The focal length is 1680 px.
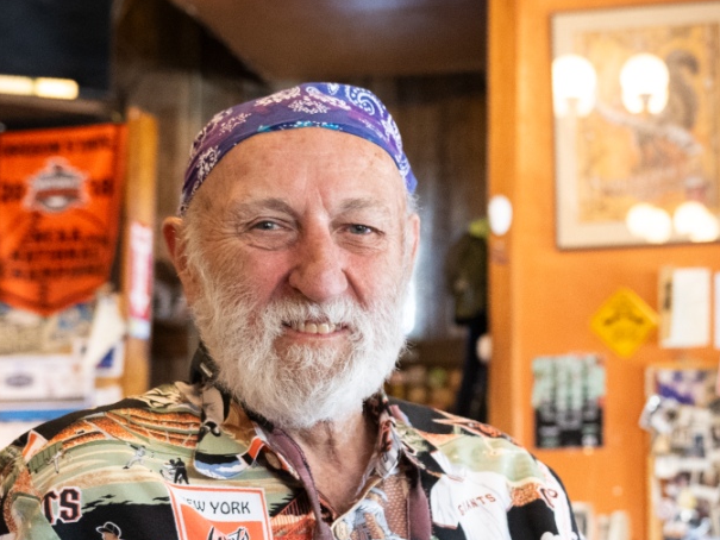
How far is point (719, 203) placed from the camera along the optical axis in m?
5.60

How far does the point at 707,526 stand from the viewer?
17.9 ft

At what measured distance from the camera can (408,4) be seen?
290 inches

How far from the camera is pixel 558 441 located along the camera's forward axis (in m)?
5.62

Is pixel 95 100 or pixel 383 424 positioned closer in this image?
pixel 383 424

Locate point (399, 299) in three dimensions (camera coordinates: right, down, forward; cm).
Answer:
(4, 3, 190)

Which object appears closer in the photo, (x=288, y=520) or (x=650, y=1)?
(x=288, y=520)

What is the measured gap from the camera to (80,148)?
7.89m

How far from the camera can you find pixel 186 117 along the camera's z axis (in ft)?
27.9

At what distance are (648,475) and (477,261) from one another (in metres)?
1.15

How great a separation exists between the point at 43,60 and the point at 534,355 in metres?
2.78

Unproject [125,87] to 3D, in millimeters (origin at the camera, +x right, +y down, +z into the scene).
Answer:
(-1094, -857, 7993)

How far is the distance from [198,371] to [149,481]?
248 millimetres

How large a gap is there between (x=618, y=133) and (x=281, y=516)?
13.7ft

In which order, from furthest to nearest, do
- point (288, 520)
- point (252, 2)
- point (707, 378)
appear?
1. point (252, 2)
2. point (707, 378)
3. point (288, 520)

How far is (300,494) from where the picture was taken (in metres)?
1.73

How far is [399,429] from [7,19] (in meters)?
5.79

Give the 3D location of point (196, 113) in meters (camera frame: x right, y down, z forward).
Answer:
(-0.82, -0.79, 8.58)

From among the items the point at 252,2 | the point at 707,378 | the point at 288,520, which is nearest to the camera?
the point at 288,520

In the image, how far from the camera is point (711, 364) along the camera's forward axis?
5540 mm

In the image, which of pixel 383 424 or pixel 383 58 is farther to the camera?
pixel 383 58

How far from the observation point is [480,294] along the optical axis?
6.16 metres

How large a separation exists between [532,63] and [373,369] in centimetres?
413
